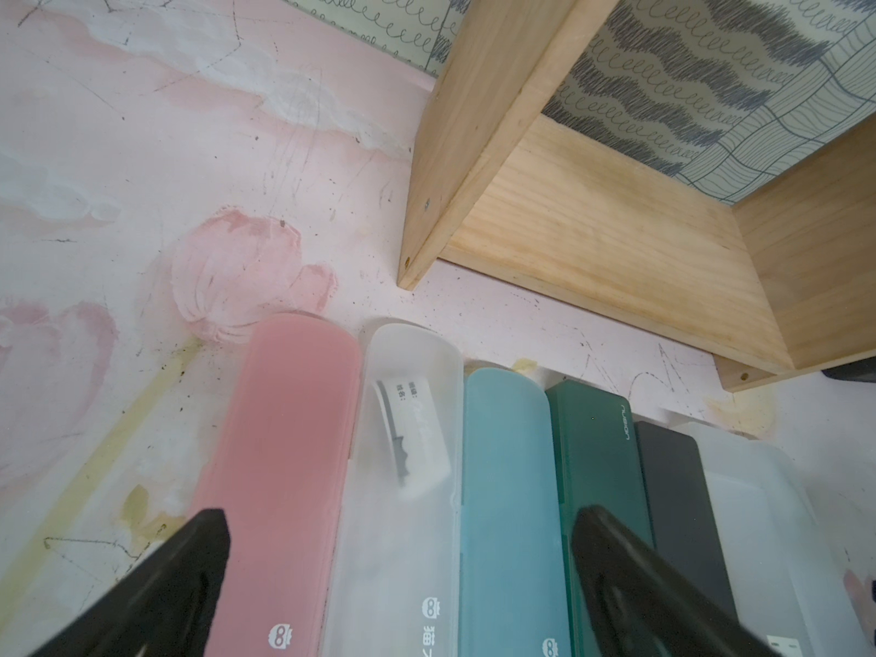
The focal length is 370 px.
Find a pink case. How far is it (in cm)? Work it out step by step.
Position in the image: (274, 475)
Edges: (201, 477), (340, 499)
Size in the image = sqrt((340 - 201)^2 + (499 - 477)^2) = 141 px
Actual size: about 7.8 cm
Depth = focal length * actual size / size in the image = 370 * 7.8 / 141 = 20.5 cm
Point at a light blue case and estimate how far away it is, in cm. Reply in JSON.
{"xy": [512, 587], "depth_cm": 22.9}
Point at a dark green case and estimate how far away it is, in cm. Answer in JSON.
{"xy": [595, 443], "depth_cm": 28.7}
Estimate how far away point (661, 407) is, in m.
0.36
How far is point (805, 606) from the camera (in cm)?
32.3
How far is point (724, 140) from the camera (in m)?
0.52
